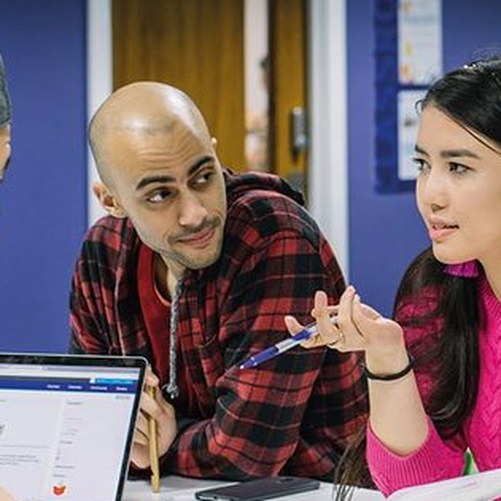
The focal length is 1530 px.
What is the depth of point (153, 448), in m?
2.654
